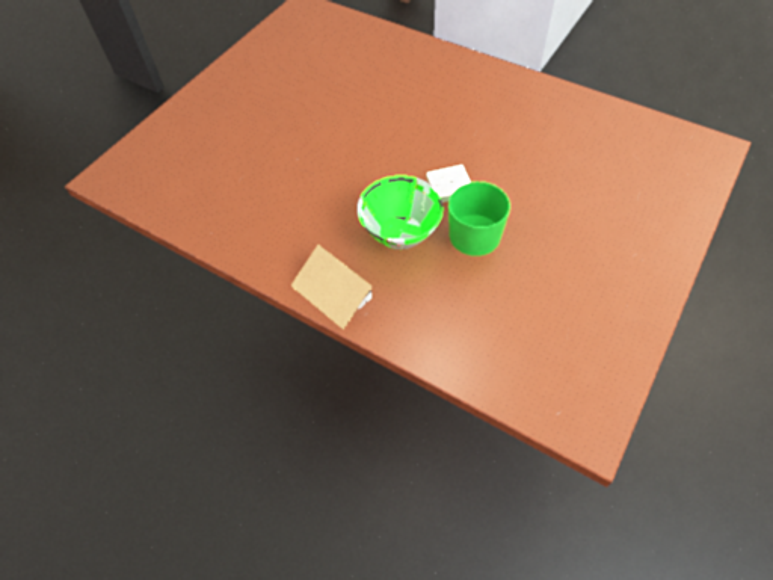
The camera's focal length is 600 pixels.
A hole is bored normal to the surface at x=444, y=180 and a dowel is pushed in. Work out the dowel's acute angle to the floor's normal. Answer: 0 degrees
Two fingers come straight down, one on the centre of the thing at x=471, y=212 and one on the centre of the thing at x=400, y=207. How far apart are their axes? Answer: 14.0 centimetres
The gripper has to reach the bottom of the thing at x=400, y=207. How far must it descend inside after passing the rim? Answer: 7.0 centimetres
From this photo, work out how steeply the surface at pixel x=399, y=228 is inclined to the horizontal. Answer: 0 degrees
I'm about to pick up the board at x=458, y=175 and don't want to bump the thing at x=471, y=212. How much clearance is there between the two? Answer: 4.7 centimetres
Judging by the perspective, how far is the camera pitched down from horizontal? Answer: 57 degrees
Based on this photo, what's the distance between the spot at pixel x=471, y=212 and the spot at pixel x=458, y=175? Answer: 9.3 centimetres
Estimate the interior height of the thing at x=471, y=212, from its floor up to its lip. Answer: 8.4 centimetres
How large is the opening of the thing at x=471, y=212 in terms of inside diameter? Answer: 10.4 centimetres
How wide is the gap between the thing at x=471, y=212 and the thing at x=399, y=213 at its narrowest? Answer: 1.0 centimetres
